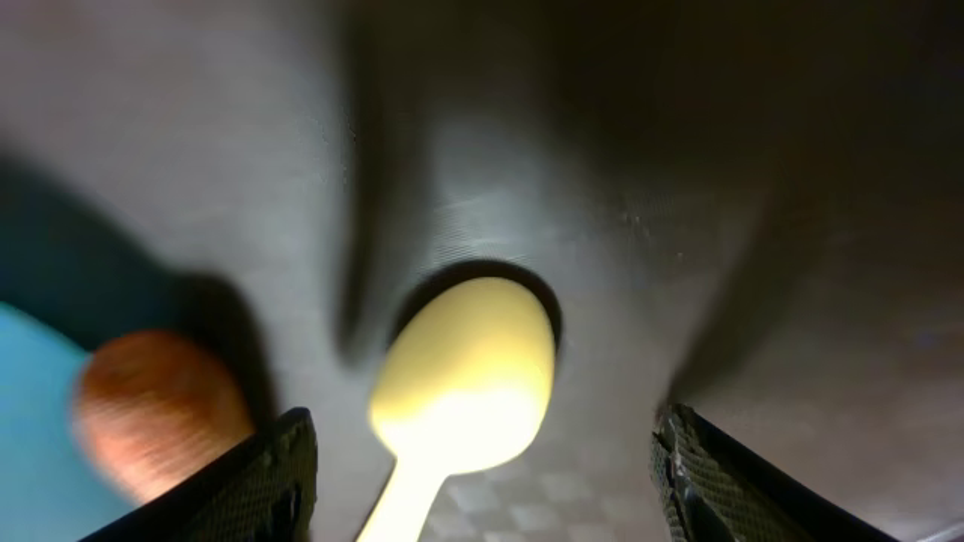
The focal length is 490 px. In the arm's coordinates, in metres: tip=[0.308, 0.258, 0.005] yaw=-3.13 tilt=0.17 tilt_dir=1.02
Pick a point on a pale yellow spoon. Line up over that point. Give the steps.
Pale yellow spoon: at (463, 389)
Where the gripper would land: (476, 448)
Error right in the picture ≈ -0.002 m
Error up in the picture ≈ 0.021 m
Picture right, in the arm's axes = (cos(yaw), sin(yaw)) = (cos(-3.13), sin(-3.13)) = (-1.000, -0.012)
Picture up, in the arm's axes = (-sin(yaw), cos(yaw)) = (0.012, -1.000)
Move = error right × picture right + error up × picture up = -0.002 × (-1.000, -0.012) + 0.021 × (0.012, -1.000) = (0.002, -0.021) m
New position = tip + move = (0.308, 0.258) + (0.002, -0.021) = (0.310, 0.237) m
Distance to move = √(0.002² + (-0.021)²) = 0.021 m
Already lined up (within 0.02 m)? 0.021 ≥ 0.02, so no
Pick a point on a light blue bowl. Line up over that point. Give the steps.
Light blue bowl: at (35, 374)
Where the gripper would land: (476, 448)
Error right in the picture ≈ -0.093 m
Error up in the picture ≈ 0.008 m
Picture right, in the arm's axes = (cos(yaw), sin(yaw)) = (cos(-3.13), sin(-3.13)) = (-1.000, -0.012)
Picture up, in the arm's axes = (-sin(yaw), cos(yaw)) = (0.012, -1.000)
Move = error right × picture right + error up × picture up = -0.093 × (-1.000, -0.012) + 0.008 × (0.012, -1.000) = (0.093, -0.007) m
New position = tip + move = (0.308, 0.258) + (0.093, -0.007) = (0.401, 0.251) m
Distance to move = √(0.093² + (-0.007)²) = 0.093 m
Already lined up (within 0.02 m)? 0.093 ≥ 0.02, so no
